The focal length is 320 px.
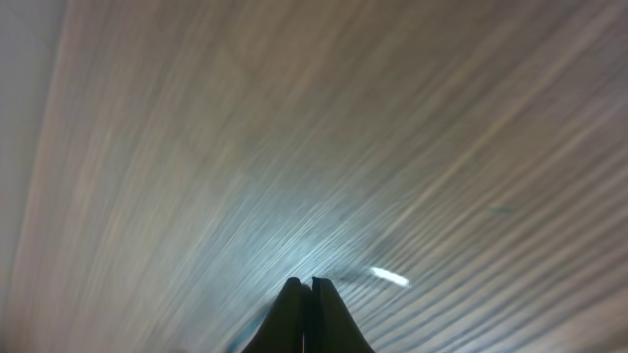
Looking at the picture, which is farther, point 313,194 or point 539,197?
point 313,194

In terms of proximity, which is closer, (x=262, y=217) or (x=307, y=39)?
(x=307, y=39)

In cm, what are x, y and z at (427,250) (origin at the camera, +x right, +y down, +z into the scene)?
(7.7, 5.0, 21.9)

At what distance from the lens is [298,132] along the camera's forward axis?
260mm

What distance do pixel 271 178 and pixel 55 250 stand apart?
1.672 ft

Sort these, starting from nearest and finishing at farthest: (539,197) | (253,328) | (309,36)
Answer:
(539,197), (309,36), (253,328)

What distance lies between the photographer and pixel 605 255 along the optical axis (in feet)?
0.56

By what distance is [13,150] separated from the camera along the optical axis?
20.80 inches

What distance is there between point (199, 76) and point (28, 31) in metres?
0.32

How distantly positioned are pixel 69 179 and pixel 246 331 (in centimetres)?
38.0

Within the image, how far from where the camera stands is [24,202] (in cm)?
59.7

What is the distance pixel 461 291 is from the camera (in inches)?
8.29

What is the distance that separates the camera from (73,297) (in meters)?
0.53

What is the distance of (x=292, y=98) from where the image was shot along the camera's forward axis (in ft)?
0.85

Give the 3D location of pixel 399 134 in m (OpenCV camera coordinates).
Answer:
(0.058, -0.028, 0.218)

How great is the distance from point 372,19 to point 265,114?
11.3 centimetres

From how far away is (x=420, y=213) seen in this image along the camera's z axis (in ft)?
0.71

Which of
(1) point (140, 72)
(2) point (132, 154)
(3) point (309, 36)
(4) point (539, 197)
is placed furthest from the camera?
(2) point (132, 154)

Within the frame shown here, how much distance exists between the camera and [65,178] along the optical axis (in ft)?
1.62

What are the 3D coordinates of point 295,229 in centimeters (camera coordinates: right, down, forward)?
(-1.6, 4.5, 27.4)

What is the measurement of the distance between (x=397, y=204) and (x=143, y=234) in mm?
327

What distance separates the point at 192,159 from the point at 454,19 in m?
0.26

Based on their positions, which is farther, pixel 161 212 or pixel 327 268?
pixel 161 212
